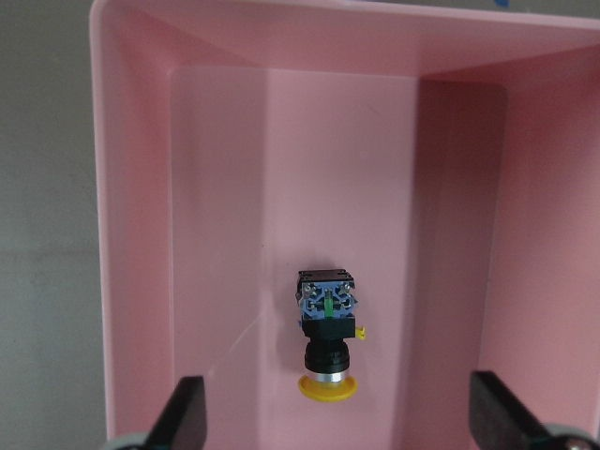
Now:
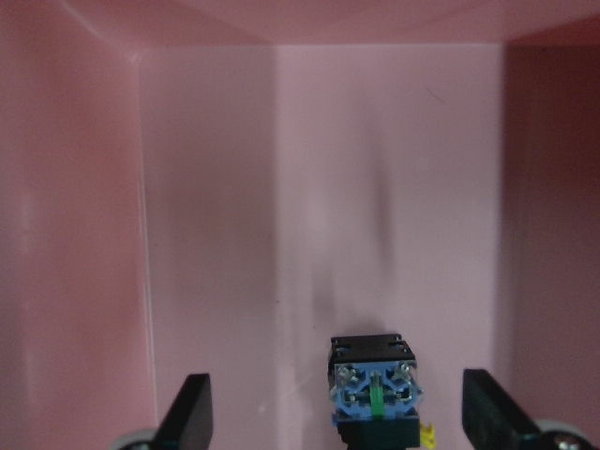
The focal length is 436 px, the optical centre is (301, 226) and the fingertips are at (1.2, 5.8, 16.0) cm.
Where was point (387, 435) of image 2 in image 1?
[334, 329]
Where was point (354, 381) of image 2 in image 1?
[314, 294]
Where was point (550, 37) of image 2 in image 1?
[449, 75]
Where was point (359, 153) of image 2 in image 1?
[321, 146]
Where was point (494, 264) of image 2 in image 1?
[408, 225]
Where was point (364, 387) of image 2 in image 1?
[320, 298]
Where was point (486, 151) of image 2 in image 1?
[405, 149]
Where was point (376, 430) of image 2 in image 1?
[327, 326]
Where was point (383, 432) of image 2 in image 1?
[332, 327]
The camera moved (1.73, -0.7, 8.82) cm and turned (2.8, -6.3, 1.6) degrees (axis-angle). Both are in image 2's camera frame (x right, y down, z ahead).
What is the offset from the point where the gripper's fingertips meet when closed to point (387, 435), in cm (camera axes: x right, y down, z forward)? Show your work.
In image 1: (334, 329)
Lens distortion: small
With the camera's turn undone = (334, 329) rotated by (-2.8, 6.3, -1.6) degrees = (387, 352)
Disparity in y = 352 - 435 = -83 px
Pixels from centre = 352 - 226 = 126 px
Depth = (focal length × move down - pixels from centre × move ahead) / disparity = (436 × (-0.7) - 126 × 8.82) / (-83) = (-305.2 - 1111.32) / (-83) = -1416.52 / (-83) = 17.1 cm
Right of the camera = (x - centre x) × depth / focal length = (387 - 301) × 17.1 / 436 = 3.4 cm
Down from the camera = (y - centre y) × depth / focal length = (435 - 226) × 17.1 / 436 = 8.2 cm
Offset = (right, down, depth) - fingertips = (3.4, 8.2, 17.1) - (1.2, 5.8, 16.0) = (2.2, 2.4, 1.1) cm
Would closing now pinch that exact spot? no
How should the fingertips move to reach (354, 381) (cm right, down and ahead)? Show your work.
In image 1: (314, 294)
Lens distortion: small
With the camera's turn undone = (314, 294) rotated by (-2.8, 6.3, -1.6) degrees = (365, 316)
Disparity in y = 316 - 381 = -65 px
Pixels from centre = 316 - 226 = 90 px
Depth = (focal length × move down - pixels from centre × move ahead) / disparity = (436 × (-0.7) - 90 × 8.82) / (-65) = (-305.2 - 793.8) / (-65) = -1099 / (-65) = 16.9 cm
Right of the camera = (x - centre x) × depth / focal length = (354 - 301) × 16.9 / 436 = 2.1 cm
Down from the camera = (y - centre y) × depth / focal length = (381 - 226) × 16.9 / 436 = 6.0 cm
Offset = (right, down, depth) - fingertips = (2.1, 6.0, 16.9) - (1.2, 5.8, 16.0) = (0.9, 0.2, 0.9) cm
Would closing now pinch that exact spot? maybe
